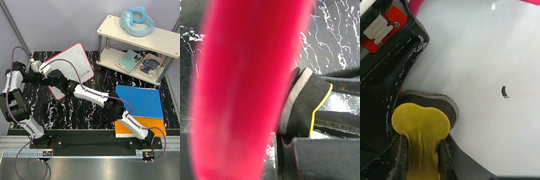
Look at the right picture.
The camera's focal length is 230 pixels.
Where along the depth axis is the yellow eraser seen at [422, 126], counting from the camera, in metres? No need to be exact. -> 0.12 m
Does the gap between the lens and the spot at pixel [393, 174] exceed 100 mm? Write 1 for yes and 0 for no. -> 0
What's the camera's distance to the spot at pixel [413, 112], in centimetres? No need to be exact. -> 12 cm
